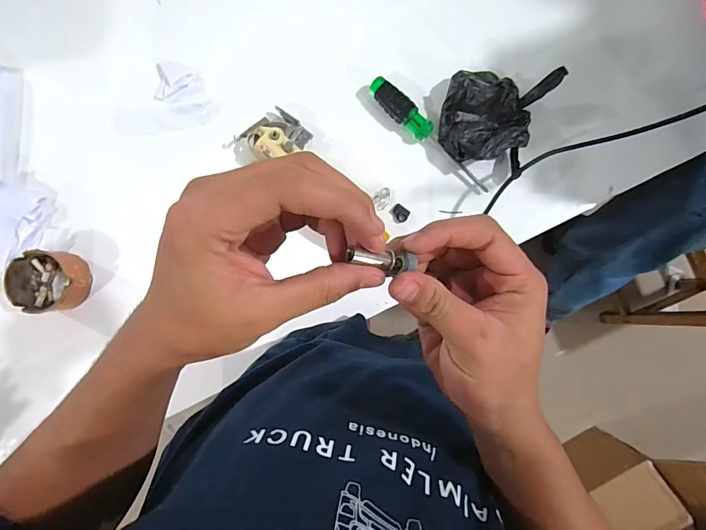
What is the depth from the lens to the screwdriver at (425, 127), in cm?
57.5
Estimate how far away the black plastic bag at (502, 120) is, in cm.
56.3
